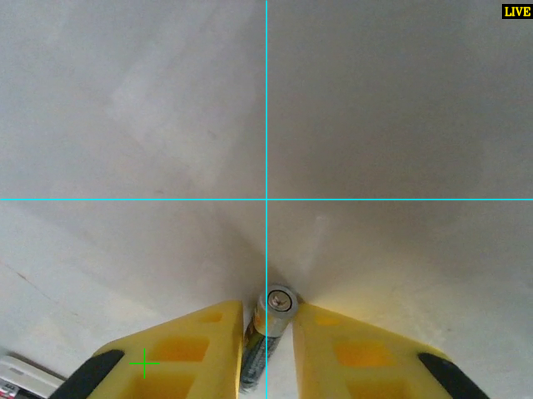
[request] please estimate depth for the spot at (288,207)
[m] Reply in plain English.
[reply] Relative to the camera, the spot at (288,207) sits at a depth of 0.07 meters.
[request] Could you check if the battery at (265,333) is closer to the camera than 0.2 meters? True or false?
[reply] True
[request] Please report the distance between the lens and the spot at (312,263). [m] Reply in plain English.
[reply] The distance between the lens and the spot at (312,263) is 0.08 meters.
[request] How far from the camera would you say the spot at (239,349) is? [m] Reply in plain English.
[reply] The spot at (239,349) sits 0.08 meters from the camera.
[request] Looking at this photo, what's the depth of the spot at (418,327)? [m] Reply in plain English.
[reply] The estimated depth of the spot at (418,327) from the camera is 0.08 meters.
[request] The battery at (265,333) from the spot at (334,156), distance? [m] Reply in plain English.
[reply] The spot at (334,156) lies at a distance from the battery at (265,333) of about 0.05 meters.
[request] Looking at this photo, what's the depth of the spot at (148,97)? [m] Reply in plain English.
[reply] From the lens, the spot at (148,97) is about 0.06 meters away.
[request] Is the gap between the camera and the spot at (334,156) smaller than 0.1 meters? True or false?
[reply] True
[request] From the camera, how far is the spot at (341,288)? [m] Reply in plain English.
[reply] The picture puts the spot at (341,288) at a depth of 0.08 meters.
